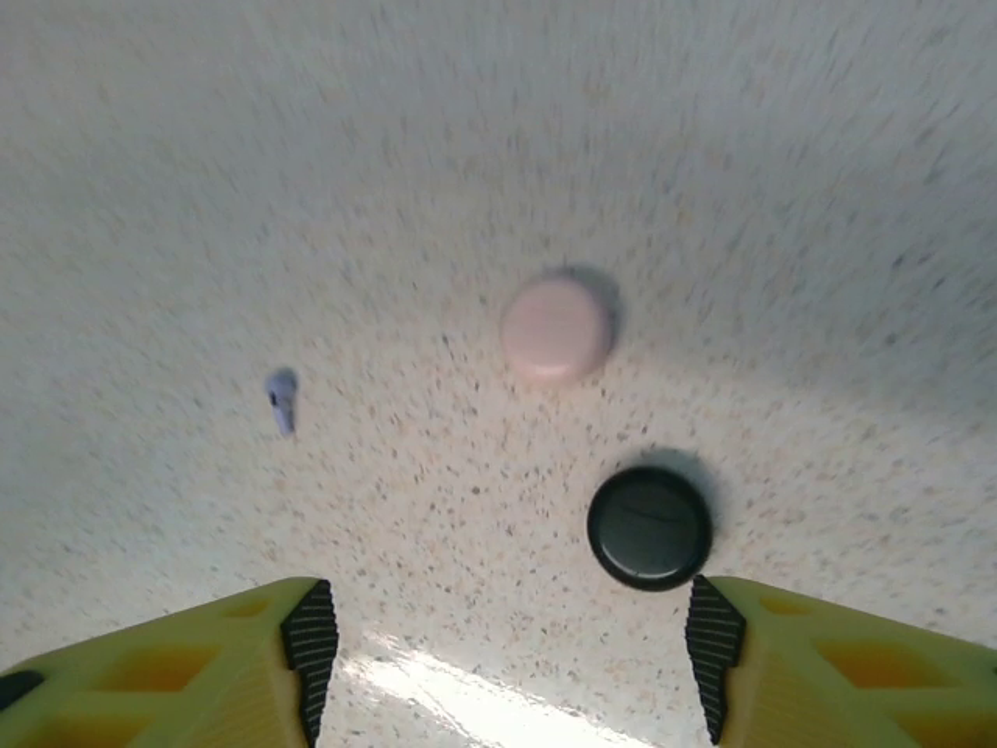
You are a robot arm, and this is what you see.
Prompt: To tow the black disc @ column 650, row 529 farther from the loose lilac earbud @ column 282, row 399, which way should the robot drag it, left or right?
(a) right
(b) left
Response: (a)

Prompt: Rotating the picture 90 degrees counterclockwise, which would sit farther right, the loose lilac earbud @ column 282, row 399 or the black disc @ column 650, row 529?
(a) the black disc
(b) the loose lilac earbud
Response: (a)

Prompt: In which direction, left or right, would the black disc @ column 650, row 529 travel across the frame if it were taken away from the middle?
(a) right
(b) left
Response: (a)

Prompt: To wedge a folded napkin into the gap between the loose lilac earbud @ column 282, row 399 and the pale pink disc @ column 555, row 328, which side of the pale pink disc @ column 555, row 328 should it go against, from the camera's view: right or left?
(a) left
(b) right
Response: (a)

